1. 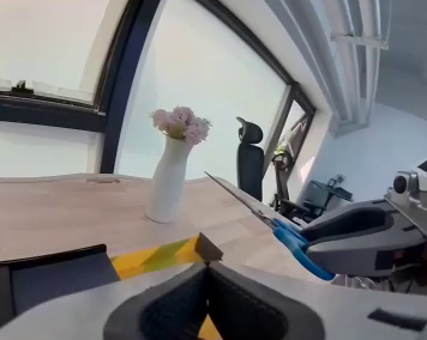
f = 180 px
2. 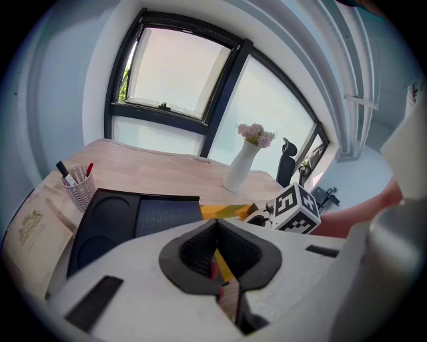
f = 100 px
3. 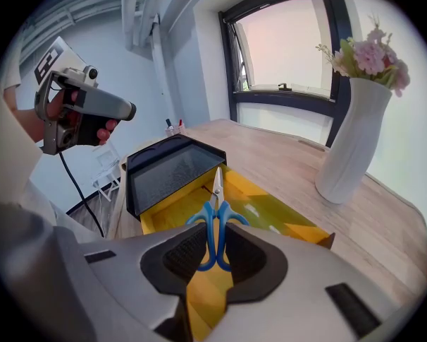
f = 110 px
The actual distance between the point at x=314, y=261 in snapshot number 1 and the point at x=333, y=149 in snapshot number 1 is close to 3.685 m.
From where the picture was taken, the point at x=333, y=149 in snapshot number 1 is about 3.070 m away.
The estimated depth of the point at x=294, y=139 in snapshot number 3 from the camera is 0.397 m.
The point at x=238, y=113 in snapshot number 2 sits 0.927 m from the camera.
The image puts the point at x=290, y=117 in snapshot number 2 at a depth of 1.069 m.
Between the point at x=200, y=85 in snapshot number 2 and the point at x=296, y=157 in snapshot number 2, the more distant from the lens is the point at x=296, y=157 in snapshot number 2.
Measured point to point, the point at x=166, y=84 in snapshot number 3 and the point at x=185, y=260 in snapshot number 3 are 1.633 m apart.
